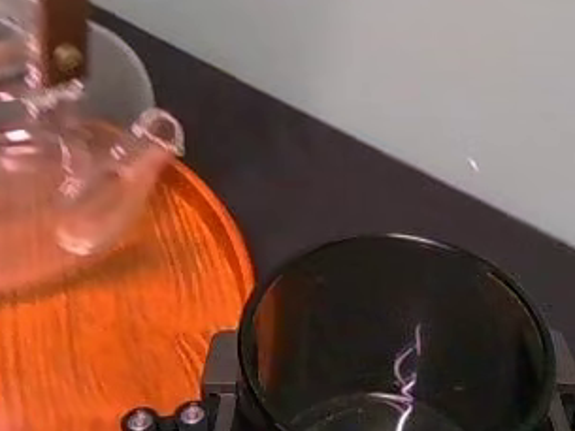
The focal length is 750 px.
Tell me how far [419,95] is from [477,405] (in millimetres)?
248

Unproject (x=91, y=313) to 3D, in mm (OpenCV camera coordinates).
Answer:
(-74, 36, 296)

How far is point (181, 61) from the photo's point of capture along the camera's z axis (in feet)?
1.690

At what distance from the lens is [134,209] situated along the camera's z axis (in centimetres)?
28.8

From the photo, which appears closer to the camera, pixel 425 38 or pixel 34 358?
pixel 34 358

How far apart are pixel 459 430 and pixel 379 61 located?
0.266 meters

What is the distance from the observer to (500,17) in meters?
0.355

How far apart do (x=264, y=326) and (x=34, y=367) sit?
0.121 meters

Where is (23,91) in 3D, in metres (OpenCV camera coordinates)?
(-0.092, -0.044, 0.268)

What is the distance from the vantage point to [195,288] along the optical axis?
0.312 metres

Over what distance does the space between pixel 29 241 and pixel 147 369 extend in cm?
6.3

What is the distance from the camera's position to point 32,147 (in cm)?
26.9

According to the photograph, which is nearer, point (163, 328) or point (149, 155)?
point (149, 155)

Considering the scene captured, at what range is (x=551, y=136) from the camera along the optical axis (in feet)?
1.182

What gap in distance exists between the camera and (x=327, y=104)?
1.504ft

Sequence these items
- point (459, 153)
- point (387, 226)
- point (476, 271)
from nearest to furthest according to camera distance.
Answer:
point (476, 271), point (387, 226), point (459, 153)

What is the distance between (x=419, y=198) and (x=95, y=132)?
18.0 cm

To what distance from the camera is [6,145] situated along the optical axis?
267 mm

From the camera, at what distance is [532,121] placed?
364 mm

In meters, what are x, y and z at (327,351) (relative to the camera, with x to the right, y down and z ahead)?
(0.011, 0.035, 0.199)

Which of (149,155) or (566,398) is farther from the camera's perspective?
(149,155)

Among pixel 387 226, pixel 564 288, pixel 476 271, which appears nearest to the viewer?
pixel 476 271

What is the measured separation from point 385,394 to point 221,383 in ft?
0.180
